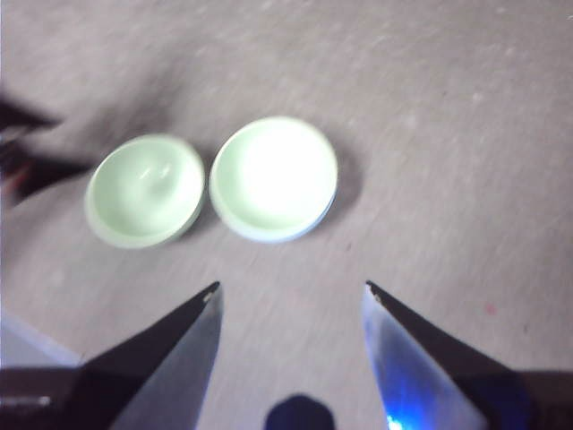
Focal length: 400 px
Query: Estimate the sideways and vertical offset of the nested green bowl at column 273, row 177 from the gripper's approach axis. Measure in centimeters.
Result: It's 2.4 cm left and 6.7 cm down.
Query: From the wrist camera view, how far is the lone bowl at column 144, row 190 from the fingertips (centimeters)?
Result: 43.3 cm from the fingertips.
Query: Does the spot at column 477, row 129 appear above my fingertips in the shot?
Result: Yes.
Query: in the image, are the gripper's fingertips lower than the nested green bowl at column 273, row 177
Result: Yes.
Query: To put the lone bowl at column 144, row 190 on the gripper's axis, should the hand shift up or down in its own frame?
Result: The gripper should go down.
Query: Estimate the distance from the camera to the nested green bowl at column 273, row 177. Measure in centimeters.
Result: I'd say 50.1 cm.
